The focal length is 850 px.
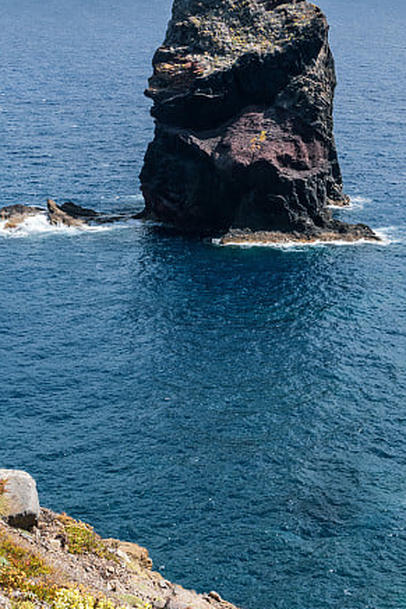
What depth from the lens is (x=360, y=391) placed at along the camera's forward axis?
7153 centimetres

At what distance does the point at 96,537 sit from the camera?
42.6 m

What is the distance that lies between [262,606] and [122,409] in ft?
79.6

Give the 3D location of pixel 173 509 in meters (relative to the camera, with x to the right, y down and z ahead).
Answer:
(-1.98, 13.88, 57.31)

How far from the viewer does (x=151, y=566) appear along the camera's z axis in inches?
1865

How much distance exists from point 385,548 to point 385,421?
14896 mm

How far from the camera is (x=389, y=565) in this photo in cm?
5282

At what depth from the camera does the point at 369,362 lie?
7659cm

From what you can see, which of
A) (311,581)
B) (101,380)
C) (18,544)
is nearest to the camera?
(18,544)

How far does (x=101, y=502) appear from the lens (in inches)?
2266

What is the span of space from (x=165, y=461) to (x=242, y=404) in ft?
34.0

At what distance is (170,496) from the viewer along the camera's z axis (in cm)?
5854

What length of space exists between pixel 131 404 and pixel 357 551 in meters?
23.7

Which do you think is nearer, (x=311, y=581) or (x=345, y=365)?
(x=311, y=581)

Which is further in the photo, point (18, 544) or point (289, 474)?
point (289, 474)

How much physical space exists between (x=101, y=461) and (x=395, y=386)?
26.4m

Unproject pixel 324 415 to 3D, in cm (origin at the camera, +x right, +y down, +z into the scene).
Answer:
(975, 898, 6829)

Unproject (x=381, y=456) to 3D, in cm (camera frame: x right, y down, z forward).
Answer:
(1329, 1133, 6319)

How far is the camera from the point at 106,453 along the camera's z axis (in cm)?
6304

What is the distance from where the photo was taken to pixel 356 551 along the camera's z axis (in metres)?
53.9

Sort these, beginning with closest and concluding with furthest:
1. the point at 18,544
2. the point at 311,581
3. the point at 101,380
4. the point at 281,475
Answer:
the point at 18,544 < the point at 311,581 < the point at 281,475 < the point at 101,380

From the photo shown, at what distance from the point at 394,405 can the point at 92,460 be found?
985 inches
